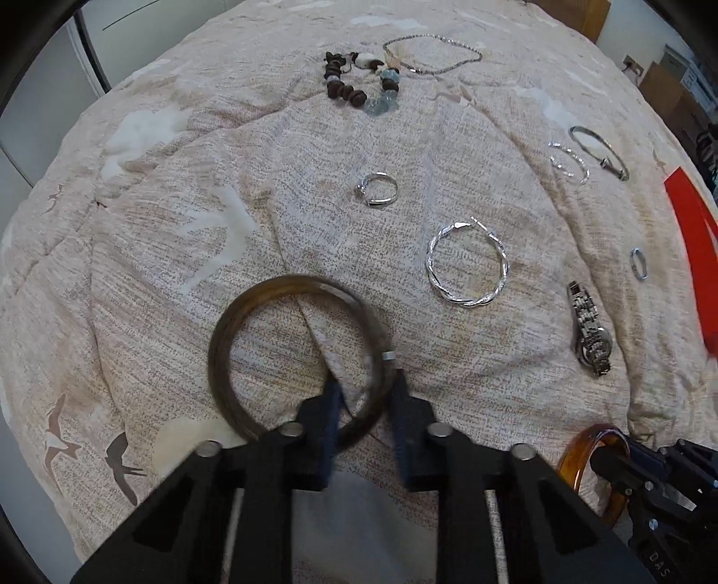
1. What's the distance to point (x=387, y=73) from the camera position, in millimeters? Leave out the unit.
130
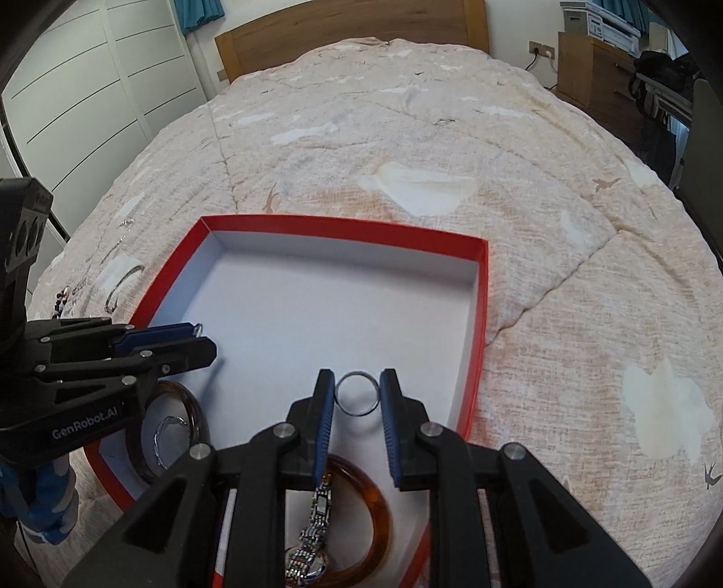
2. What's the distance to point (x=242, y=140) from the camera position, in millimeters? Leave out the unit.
421
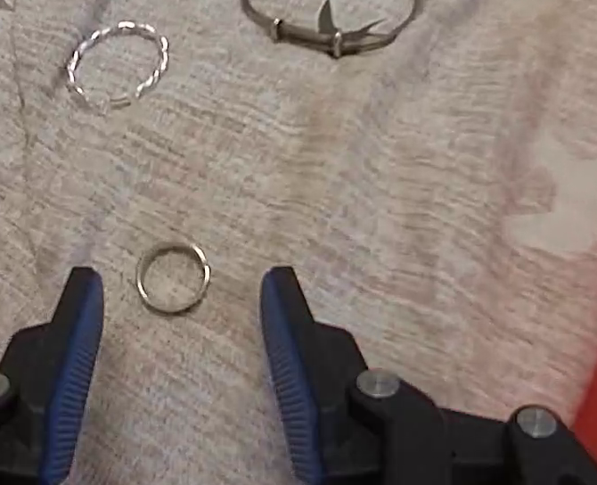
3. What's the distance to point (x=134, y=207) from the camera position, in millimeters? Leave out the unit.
159
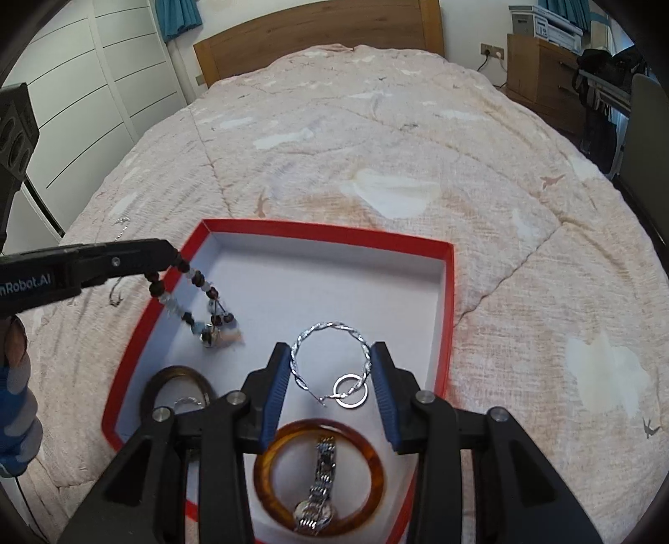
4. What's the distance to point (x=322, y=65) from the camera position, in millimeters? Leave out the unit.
814
